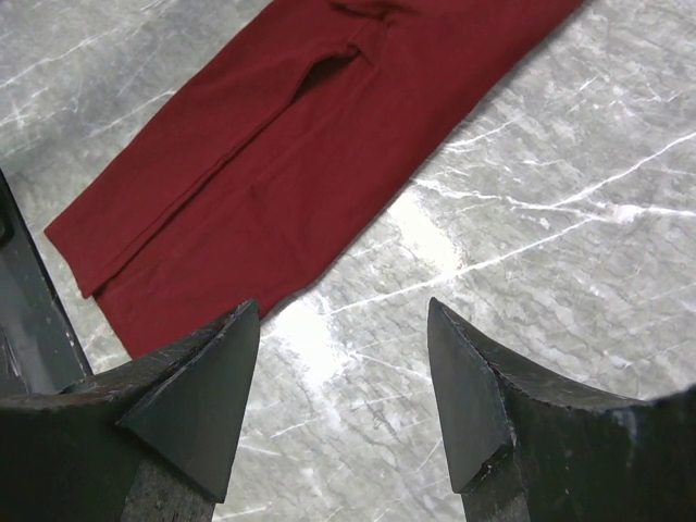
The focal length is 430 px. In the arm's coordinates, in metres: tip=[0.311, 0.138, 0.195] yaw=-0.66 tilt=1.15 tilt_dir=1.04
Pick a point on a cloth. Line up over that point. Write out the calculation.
Cloth: pixel (266, 163)
Spot straight below the gripper: (420, 343)
Error right in the picture ≈ -0.133 m
Error up in the picture ≈ 0.162 m
Picture right, in the arm's axes = (cos(yaw), sin(yaw)) = (cos(-0.66), sin(-0.66)) = (0.790, -0.613)
Picture up, in the arm's axes = (-sin(yaw), cos(yaw)) = (0.613, 0.790)
Move = error right × picture right + error up × picture up = -0.133 × (0.790, -0.613) + 0.162 × (0.613, 0.790) = (-0.006, 0.210) m
New position = tip + move = (0.311, 0.138) + (-0.006, 0.210) = (0.305, 0.348) m
Length of the move = √((-0.006)² + 0.210²) = 0.210 m
Lined up before the move (within 0.02 m)? 0.210 ≥ 0.02, so no
